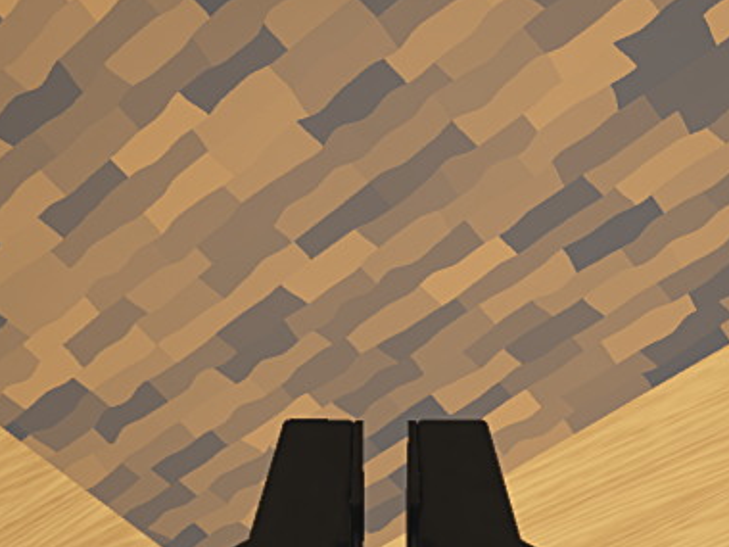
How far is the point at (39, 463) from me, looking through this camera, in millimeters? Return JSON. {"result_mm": 318}
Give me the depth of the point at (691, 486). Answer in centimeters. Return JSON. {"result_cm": 31.7}
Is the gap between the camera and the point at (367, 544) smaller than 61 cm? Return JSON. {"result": true}
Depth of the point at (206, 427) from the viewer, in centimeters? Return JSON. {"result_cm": 30.7}
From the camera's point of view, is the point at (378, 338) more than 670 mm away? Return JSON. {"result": false}
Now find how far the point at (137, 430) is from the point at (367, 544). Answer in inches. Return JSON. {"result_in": 3.7}
